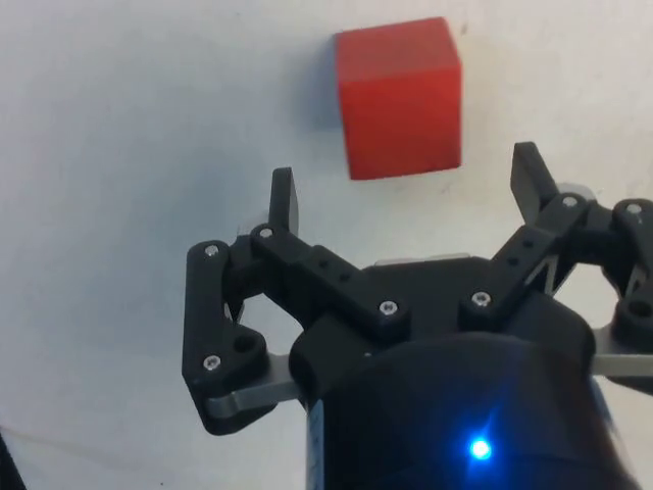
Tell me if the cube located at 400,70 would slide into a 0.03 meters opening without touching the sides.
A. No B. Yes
A
